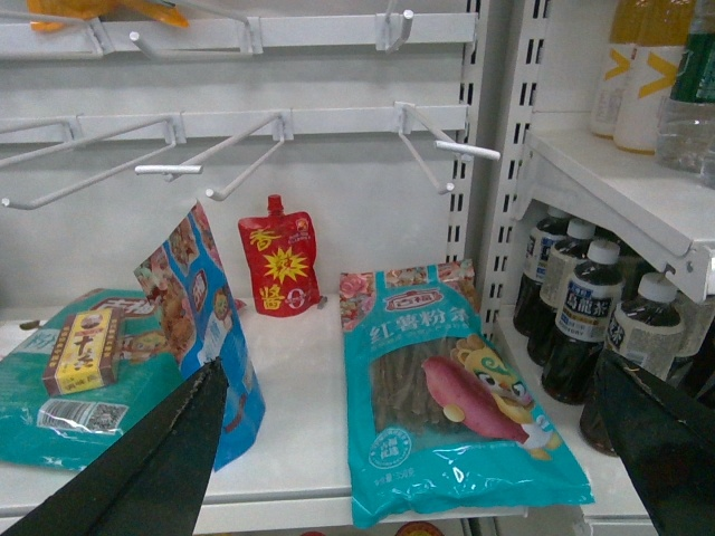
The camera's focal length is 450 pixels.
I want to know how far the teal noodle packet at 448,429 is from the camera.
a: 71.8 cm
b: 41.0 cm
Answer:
b: 41.0 cm
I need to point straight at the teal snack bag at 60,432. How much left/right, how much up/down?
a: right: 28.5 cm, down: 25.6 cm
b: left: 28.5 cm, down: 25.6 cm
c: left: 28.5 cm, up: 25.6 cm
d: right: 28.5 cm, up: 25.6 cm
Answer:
b: left: 28.5 cm, down: 25.6 cm
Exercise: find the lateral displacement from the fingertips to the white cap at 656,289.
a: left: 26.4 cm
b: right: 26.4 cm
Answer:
b: right: 26.4 cm
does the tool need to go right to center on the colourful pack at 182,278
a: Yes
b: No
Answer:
b: No
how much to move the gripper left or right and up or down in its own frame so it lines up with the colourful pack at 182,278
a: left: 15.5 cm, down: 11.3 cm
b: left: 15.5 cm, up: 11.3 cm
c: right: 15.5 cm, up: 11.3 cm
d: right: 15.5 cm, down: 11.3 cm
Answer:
a: left: 15.5 cm, down: 11.3 cm
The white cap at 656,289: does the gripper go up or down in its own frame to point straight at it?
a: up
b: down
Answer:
b: down
